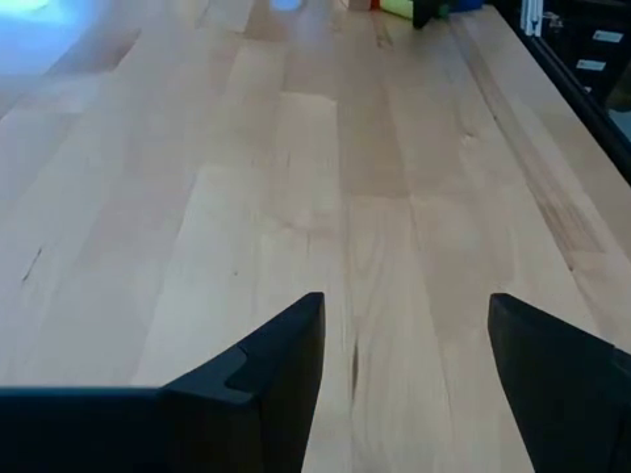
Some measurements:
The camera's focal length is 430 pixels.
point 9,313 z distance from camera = 207 millimeters
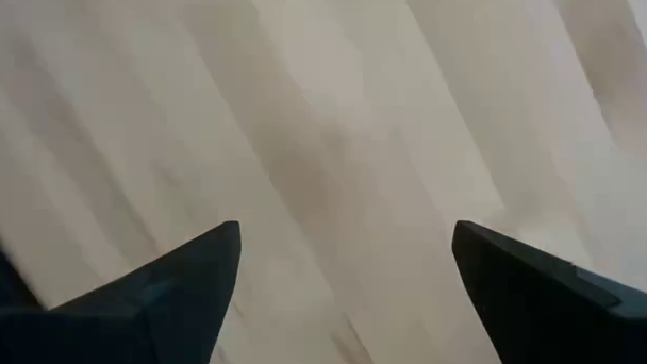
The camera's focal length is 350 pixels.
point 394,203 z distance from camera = 254 millimeters
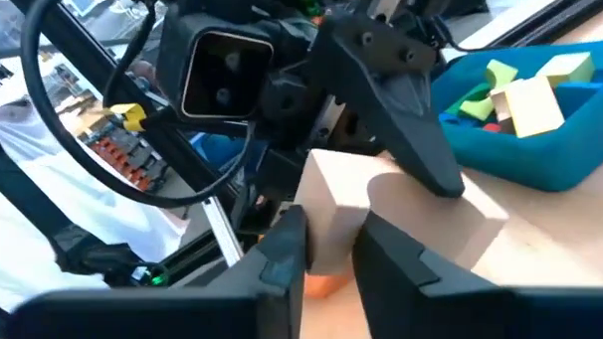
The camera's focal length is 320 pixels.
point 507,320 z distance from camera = 39 millimeters
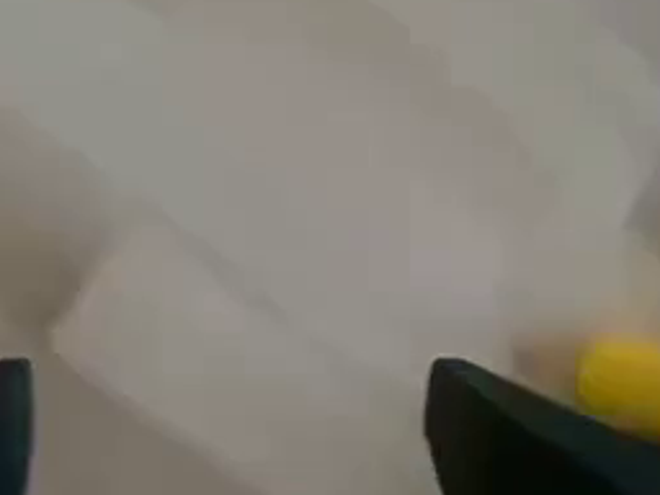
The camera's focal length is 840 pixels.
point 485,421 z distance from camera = 99 millimeters
